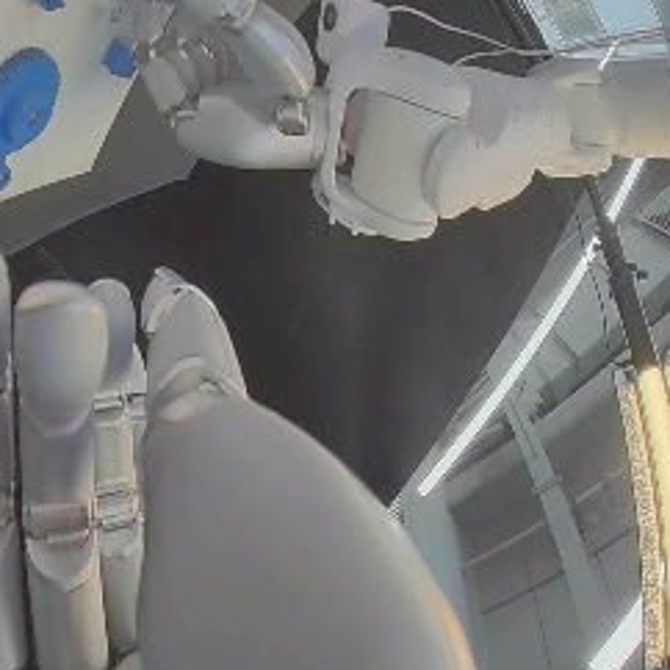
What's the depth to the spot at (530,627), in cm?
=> about 222 cm
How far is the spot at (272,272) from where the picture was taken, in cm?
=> about 107 cm
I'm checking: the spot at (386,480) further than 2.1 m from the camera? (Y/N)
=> N
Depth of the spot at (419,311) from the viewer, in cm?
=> about 122 cm
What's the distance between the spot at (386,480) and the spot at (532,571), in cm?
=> about 203 cm
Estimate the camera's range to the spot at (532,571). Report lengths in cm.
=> about 246 cm
